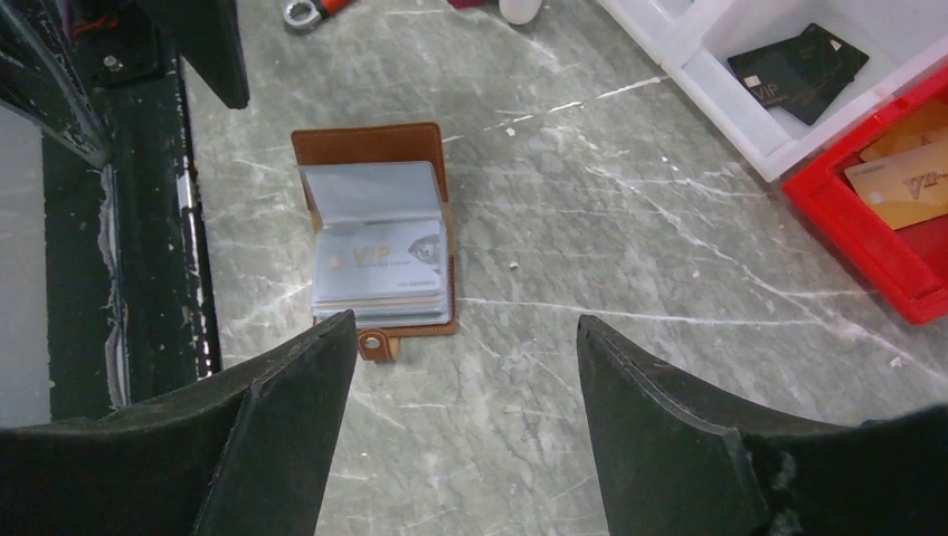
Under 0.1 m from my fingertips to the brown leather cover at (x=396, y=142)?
no

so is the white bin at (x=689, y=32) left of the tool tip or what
no

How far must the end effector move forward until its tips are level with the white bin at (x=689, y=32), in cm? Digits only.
27.1

